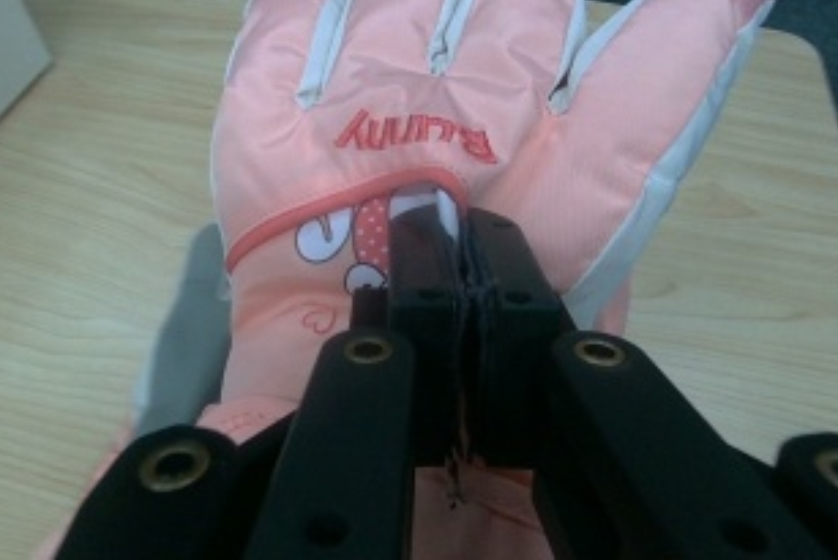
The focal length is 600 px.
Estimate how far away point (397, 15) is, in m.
0.148
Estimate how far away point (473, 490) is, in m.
0.091
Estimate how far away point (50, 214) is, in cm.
32.4
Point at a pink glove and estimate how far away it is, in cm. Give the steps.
Location: (427, 88)
Endpoints: (215, 168), (673, 190)
Apparent span = sqrt((673 - 215)^2 + (190 - 168)^2) = 459 px
Real span ≈ 10.4 cm
Distance from the camera = focal length * real span / apparent span = 600 * 10.4 / 459 = 13.6 cm
